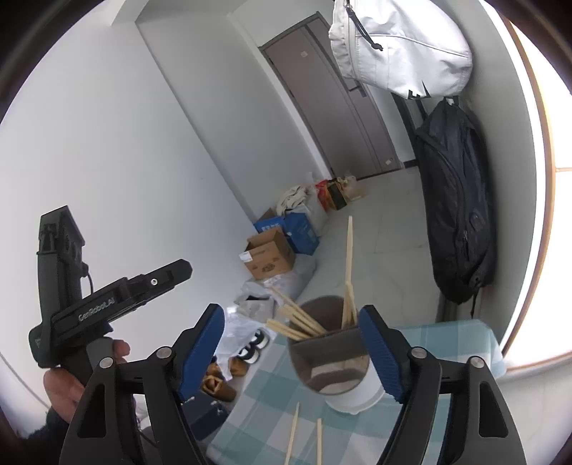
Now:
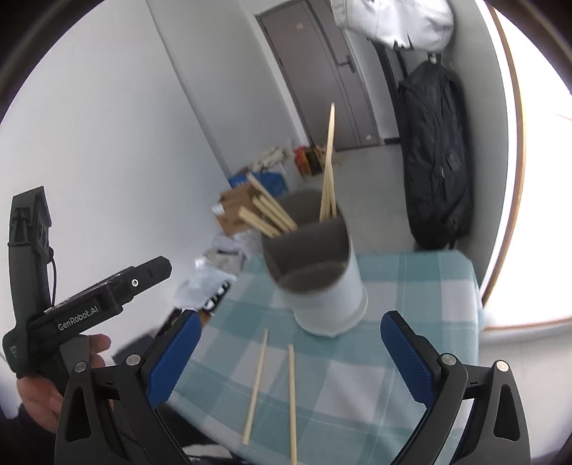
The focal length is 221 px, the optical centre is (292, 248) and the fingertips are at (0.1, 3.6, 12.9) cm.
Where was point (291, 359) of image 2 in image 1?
[319, 429]
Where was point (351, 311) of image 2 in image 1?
[371, 395]
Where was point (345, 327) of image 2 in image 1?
[365, 407]
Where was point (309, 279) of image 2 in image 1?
[333, 378]
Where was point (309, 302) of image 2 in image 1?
[333, 397]
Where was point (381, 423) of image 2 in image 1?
out of view
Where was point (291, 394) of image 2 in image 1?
[318, 459]
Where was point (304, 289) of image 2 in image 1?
[328, 385]
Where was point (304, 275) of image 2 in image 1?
[328, 375]
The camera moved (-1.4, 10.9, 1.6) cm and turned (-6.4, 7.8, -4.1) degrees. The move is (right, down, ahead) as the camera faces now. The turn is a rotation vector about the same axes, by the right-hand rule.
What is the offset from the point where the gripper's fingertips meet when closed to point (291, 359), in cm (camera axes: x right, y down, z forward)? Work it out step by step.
Same point in image 1: (319, 429)
Lens distortion: too large to triangulate
Depth by eye: about 28.5 cm
Right of the camera: about -0.2 cm
Down from the camera: about 15.6 cm
From the fingertips = (right, down, depth) - fingertips = (-0.2, 15.6, 28.5) - (0.1, 3.6, 12.9) = (-0.3, 12.0, 15.6) cm
Would closing now pinch that exact spot? no
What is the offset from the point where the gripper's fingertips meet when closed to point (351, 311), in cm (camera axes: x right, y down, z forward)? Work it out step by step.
Same point in image 1: (371, 395)
Lens distortion: too large to triangulate
Depth by eye: about 27.9 cm
Right of the camera: about 7.8 cm
Down from the camera: about 8.4 cm
From the fingertips = (right, down, depth) - fingertips = (7.8, 8.4, 27.9) - (0.1, 3.6, 12.9) = (7.7, 4.8, 15.0) cm
Would closing now pinch that exact spot? no
